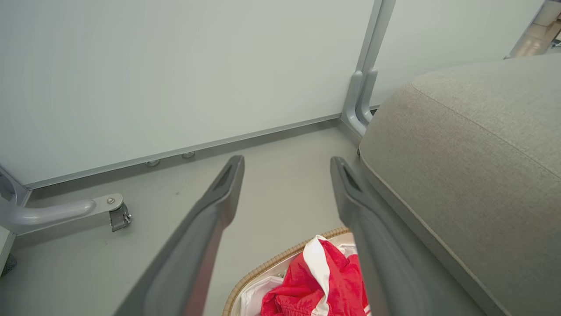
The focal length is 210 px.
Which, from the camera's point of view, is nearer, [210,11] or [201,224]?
[201,224]

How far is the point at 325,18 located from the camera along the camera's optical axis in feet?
1.779

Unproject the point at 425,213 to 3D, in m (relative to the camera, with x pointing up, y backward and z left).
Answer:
(-0.102, -0.436, -0.302)

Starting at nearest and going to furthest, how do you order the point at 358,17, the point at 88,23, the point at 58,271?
the point at 88,23 < the point at 58,271 < the point at 358,17

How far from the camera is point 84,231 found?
520 millimetres

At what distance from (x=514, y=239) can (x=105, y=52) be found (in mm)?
802

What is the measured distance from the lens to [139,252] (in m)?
0.496

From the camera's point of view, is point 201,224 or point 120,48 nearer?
point 201,224

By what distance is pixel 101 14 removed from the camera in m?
0.366

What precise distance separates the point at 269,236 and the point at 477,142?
46.7 centimetres

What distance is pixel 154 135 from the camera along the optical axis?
0.568 m

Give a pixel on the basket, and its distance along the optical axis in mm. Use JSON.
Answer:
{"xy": [263, 272], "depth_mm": 343}

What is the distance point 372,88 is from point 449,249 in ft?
1.886

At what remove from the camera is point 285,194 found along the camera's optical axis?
637 millimetres

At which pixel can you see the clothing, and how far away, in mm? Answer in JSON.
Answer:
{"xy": [324, 285], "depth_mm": 301}

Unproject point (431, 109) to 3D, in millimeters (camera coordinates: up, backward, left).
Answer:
(109, -401, -288)

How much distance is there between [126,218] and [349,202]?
1.987 ft

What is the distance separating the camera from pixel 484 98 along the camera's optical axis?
14.49 inches

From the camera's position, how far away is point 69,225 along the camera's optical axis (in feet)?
1.710
